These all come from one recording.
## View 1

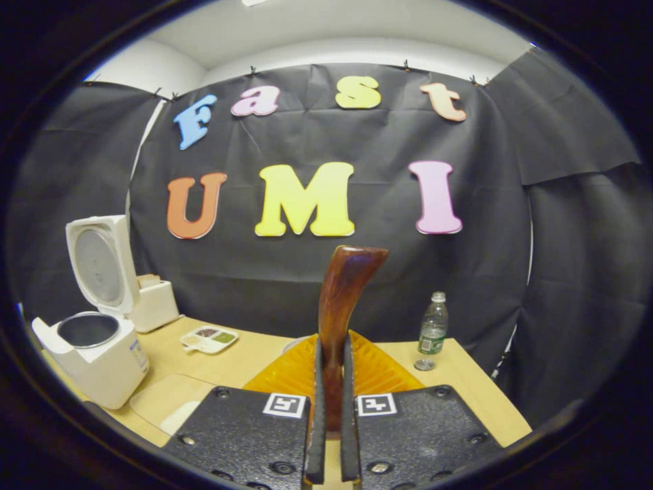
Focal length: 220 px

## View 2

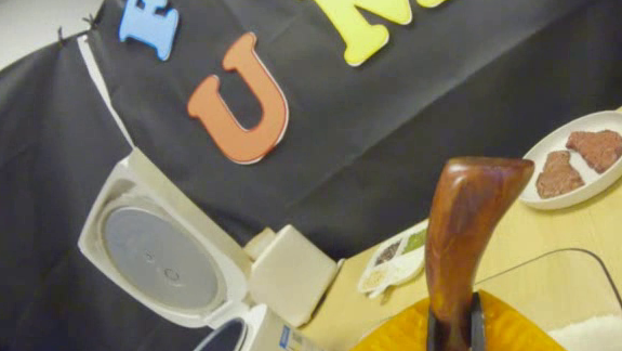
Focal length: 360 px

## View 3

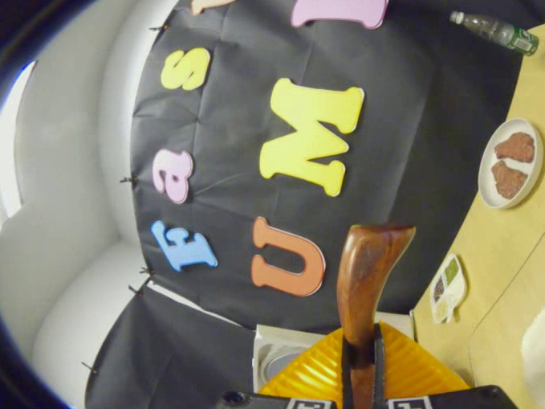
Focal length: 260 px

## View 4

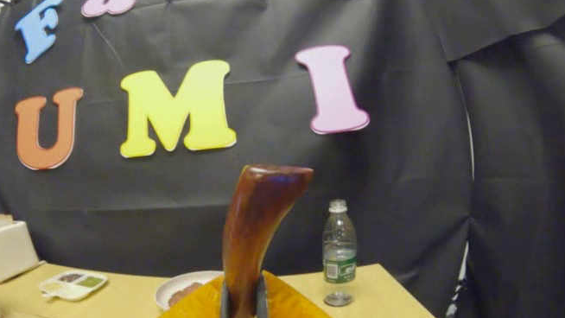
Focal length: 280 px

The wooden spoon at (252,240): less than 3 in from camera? No
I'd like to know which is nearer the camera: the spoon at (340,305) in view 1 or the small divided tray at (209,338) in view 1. The spoon
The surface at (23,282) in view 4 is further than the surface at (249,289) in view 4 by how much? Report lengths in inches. 12.2 in
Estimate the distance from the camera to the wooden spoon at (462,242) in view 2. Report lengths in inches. 3.9 in
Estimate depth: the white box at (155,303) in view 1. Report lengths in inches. 23.0 in
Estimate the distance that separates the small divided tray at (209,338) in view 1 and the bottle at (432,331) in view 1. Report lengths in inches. 25.0 in
